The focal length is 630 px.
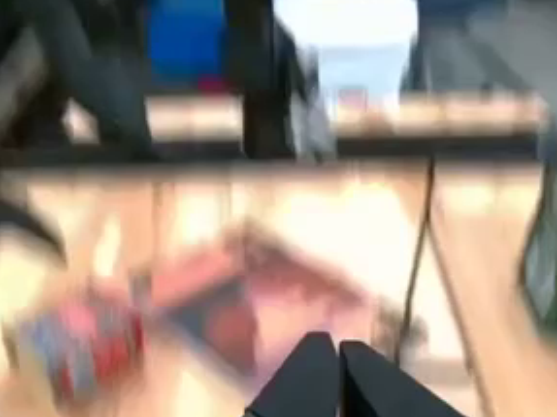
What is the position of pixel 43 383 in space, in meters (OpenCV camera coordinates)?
(-0.166, 0.123, 0.432)

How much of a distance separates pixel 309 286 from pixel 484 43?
3.255 meters

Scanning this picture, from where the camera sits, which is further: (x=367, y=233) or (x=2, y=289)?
(x=367, y=233)

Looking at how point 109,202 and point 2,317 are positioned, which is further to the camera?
point 109,202

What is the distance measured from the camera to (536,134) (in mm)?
799

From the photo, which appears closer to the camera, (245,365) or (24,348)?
(24,348)

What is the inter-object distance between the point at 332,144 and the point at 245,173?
11.0cm

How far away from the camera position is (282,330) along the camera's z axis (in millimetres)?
503

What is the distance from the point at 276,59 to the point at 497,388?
18.81 inches

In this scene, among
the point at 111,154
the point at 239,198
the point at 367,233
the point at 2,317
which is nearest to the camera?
the point at 2,317

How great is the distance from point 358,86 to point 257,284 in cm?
134.3

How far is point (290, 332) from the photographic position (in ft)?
1.653

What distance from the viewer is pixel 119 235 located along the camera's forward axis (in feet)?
2.061

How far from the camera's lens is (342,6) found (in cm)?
180.9

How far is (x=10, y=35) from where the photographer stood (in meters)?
0.257

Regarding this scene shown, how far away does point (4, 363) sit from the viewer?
18.80 inches

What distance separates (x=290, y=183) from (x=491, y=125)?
304mm

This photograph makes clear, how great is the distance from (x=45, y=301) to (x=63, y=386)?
12.9 cm

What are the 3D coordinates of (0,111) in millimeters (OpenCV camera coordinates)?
(-114, -39, 260)

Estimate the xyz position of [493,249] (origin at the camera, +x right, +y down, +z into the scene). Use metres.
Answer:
(0.126, 0.024, 0.367)

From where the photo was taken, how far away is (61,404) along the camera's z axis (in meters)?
0.440

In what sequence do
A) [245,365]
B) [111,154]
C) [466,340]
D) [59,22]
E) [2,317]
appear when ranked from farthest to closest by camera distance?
[111,154] → [2,317] → [245,365] → [466,340] → [59,22]

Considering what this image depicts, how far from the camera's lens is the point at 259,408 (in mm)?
75
